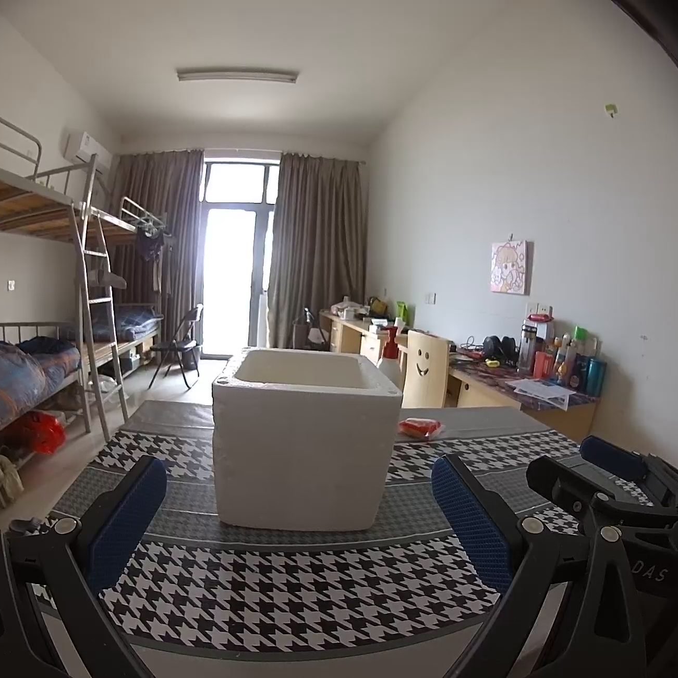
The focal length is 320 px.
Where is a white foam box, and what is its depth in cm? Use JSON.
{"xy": [305, 424], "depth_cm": 27.8}
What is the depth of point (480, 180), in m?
1.602
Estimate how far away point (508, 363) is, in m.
1.297
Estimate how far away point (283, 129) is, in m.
3.301
